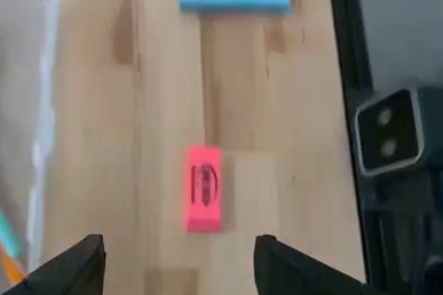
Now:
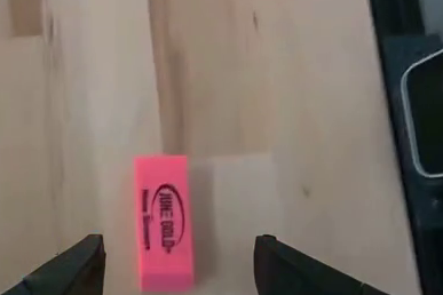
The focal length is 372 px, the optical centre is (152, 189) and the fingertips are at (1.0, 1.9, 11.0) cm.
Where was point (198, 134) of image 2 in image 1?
[228, 135]
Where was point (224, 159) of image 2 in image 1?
[243, 153]
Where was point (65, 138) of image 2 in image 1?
[144, 131]
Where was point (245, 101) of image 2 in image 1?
[258, 118]
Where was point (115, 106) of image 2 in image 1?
[176, 114]
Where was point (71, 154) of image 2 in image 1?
[147, 141]
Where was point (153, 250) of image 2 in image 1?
[197, 204]
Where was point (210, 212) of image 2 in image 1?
[233, 184]
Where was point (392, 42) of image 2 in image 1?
[351, 94]
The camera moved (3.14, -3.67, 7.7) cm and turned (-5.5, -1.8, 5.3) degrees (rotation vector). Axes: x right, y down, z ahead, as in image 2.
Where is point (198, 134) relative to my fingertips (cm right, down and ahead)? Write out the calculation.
Match in image 1: (228, 135)
Lens distortion: small
Corrected for the turn = (228, 135) rotated by (5.5, 1.8, -5.3) degrees = (235, 90)
Disparity in y = 90 − 134 = -44 px
Pixels from centre = 90 − 189 = -99 px
Depth = (focal length × move down − pixels from centre × move ahead) / disparity = (372 × (-3.67) − (-99) × 7.7) / (-44) = (-1365.24 − (-762.3)) / (-44) = -602.94 / (-44) = 13.7 cm
Right of the camera = (x − centre x) × depth / focal length = (198 − 152) × 13.7 / 372 = 1.7 cm
Down from the camera = (y − centre y) × depth / focal length = (134 − 189) × 13.7 / 372 = -2.0 cm
Offset = (right, down, depth) − fingertips = (1.7, -2.0, 13.7) − (1.0, 1.9, 11.0) = (0.7, -3.9, 2.7) cm
Between the fingers? no
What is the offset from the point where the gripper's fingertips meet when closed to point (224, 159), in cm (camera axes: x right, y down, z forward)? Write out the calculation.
Match in image 1: (243, 153)
Lens distortion: small
Corrected for the turn = (243, 153) rotated by (5.5, 1.8, -5.3) degrees = (251, 107)
Disparity in y = 107 − 159 = -52 px
Pixels from centre = 107 − 189 = -82 px
Depth = (focal length × move down − pixels from centre × move ahead) / disparity = (372 × (-3.67) − (-82) × 7.7) / (-52) = (-1365.24 − (-631.4)) / (-52) = -733.84 / (-52) = 14.1 cm
Right of the camera = (x − centre x) × depth / focal length = (224 − 152) × 14.1 / 372 = 2.7 cm
Down from the camera = (y − centre y) × depth / focal length = (159 − 189) × 14.1 / 372 = -1.1 cm
Offset = (right, down, depth) − fingertips = (2.7, -1.1, 14.1) − (1.0, 1.9, 11.0) = (1.7, -3.0, 3.1) cm
Between the fingers? no
